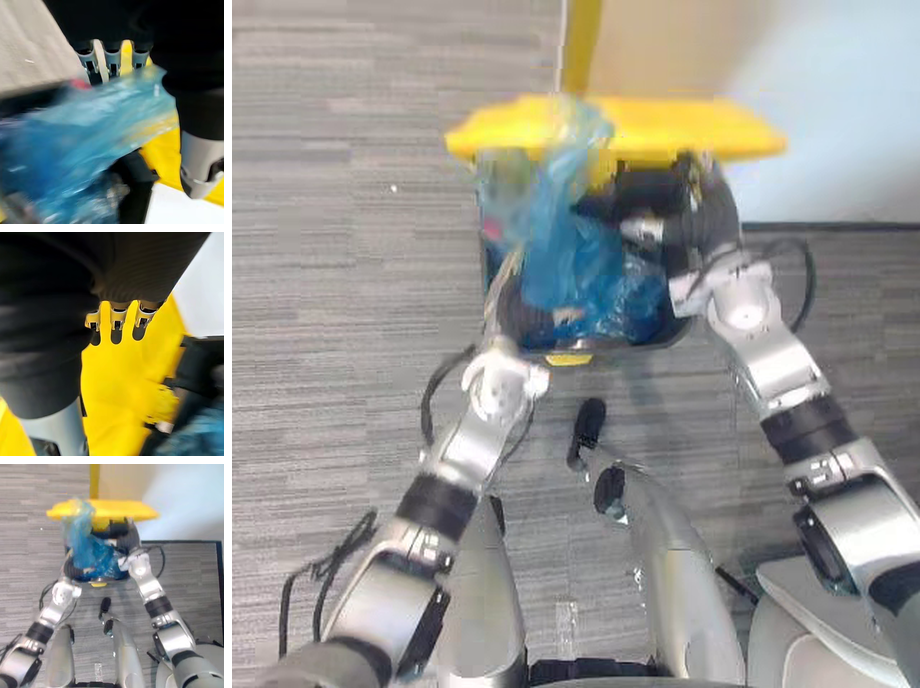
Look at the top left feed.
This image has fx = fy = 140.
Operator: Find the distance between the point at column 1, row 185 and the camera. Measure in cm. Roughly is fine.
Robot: 16 cm.
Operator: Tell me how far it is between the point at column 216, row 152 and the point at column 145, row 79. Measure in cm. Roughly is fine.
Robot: 6 cm.
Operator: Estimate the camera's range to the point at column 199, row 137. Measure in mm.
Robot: 70 mm.
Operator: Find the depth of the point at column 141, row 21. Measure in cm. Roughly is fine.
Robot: 5 cm.
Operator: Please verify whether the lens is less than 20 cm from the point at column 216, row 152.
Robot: Yes.
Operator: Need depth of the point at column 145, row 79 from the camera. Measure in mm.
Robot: 95 mm.
